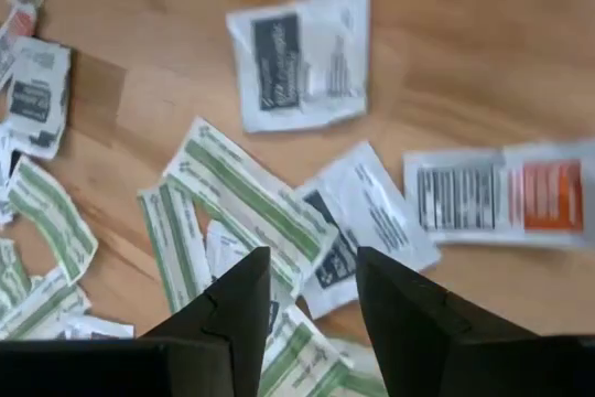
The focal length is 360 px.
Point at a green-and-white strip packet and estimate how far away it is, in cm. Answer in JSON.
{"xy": [39, 199], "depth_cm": 22.0}
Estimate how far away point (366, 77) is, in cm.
13.3
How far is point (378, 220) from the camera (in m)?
0.135
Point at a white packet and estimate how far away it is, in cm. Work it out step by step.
Location: (516, 194)
Edges: (514, 146), (514, 244)
Span in pixels = 244 − 146 = 98 px
Actual span ≈ 3.2 cm
Depth = focal length × actual span ÷ span in pixels = 360 × 3.2 ÷ 98 = 11.8 cm
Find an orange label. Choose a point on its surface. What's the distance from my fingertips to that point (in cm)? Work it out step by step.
Where the fingertips would meet: pixel (317, 262), depth ≈ 10.9 cm
Orange label: pixel (553, 202), depth ≈ 11.2 cm
Ahead = object depth − fingertip depth = 11.2 − 10.9 = 0.3 cm
Right of the fingertips ≈ 7.5 cm
Down from the fingertips ≈ -1.8 cm
Total distance = √(ahead² + right² + down²) = √(0.3² + 7.5² + (-1.8)²) = 7.7 cm
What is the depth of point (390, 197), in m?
0.133
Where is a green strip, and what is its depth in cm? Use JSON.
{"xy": [293, 232], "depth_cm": 15.0}
